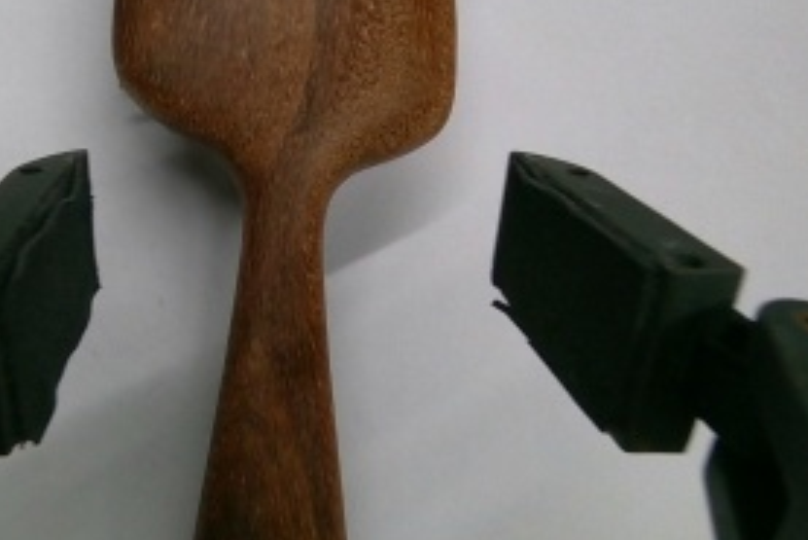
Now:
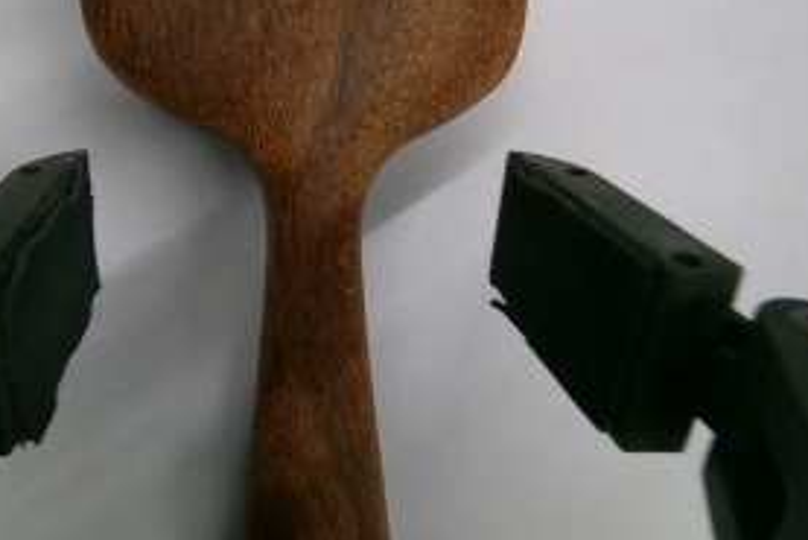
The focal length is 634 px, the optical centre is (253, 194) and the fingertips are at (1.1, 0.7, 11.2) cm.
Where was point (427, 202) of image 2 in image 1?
[384, 252]
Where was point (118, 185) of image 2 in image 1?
[120, 212]
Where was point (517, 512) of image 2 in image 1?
out of view
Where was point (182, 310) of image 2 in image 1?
[165, 322]
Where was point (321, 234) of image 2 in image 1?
[287, 222]
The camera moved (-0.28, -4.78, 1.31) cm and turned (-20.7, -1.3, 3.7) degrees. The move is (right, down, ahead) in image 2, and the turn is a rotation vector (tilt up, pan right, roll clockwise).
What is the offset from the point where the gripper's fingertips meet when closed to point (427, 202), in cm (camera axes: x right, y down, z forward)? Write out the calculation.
Same point in image 1: (384, 252)
Lens distortion: small
With the camera's turn undone = (384, 252) rotated by (20.7, 1.3, -3.7) degrees = (400, 9)
Shift in y = 9 - 202 = -193 px
Pixels from centre = 9 - 194 = -185 px
Depth = (focal length × move down - pixels from centre × move ahead) / shift = (634 × (-4.78) - (-185) × 1.31) / (-193) = (-3030.52 - (-242.35)) / (-193) = -2788.17 / (-193) = 14.4 cm
Right of the camera = (x - centre x) × depth / focal length = (427 - 253) × 14.4 / 634 = 4.0 cm
Down from the camera = (y - centre y) × depth / focal length = (202 - 194) × 14.4 / 634 = 0.2 cm
From the fingertips = (right, down, depth) - fingertips = (4.0, 0.2, 14.4) - (1.1, 0.7, 11.2) = (2.9, -0.5, 3.2) cm
Between the fingers? no
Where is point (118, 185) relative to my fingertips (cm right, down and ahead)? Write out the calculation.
Same point in image 1: (120, 212)
Lens distortion: small
With the camera's turn undone = (120, 212) rotated by (20.7, 1.3, -3.7) degrees = (122, -16)
Shift in y = -16 - 185 = -201 px
Pixels from centre = -16 - 194 = -210 px
Depth = (focal length × move down - pixels from centre × move ahead) / shift = (634 × (-4.78) - (-210) × 1.31) / (-201) = (-3030.52 - (-275.1)) / (-201) = -2755.42 / (-201) = 13.7 cm
Right of the camera = (x - centre x) × depth / focal length = (118 - 253) × 13.7 / 634 = -2.9 cm
Down from the camera = (y - centre y) × depth / focal length = (185 - 194) × 13.7 / 634 = -0.2 cm
From the fingertips = (right, down, depth) - fingertips = (-2.9, -0.2, 13.7) - (1.1, 0.7, 11.2) = (-4.0, -0.9, 2.5) cm
Between the fingers? no
